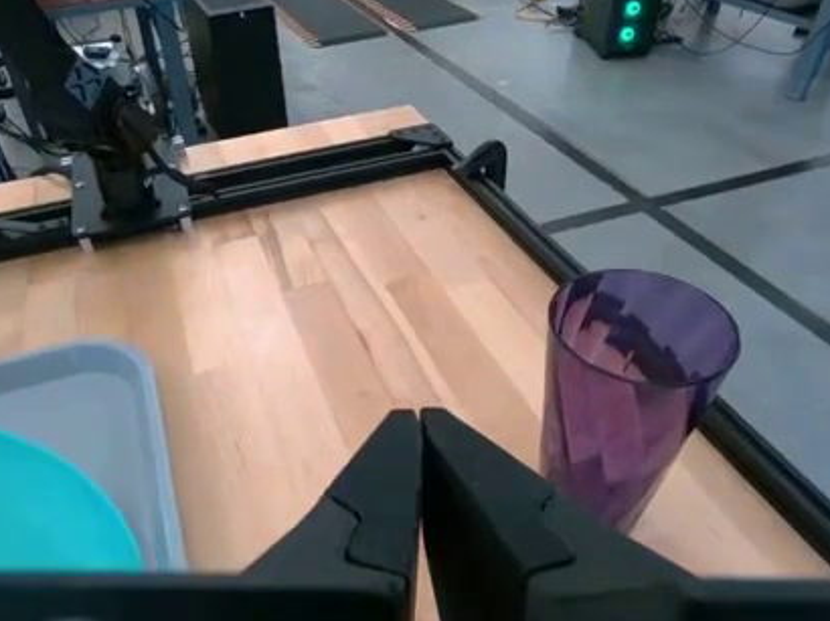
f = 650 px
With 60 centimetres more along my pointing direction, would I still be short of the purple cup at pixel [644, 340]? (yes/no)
no
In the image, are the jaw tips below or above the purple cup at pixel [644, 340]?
The jaw tips appear below the purple cup at pixel [644, 340] in the image.
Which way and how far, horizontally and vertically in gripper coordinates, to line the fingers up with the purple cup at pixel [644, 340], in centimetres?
Go 15.9 centimetres right and 7.6 centimetres down.
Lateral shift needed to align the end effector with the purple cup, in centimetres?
Estimate: 15.9 centimetres right.
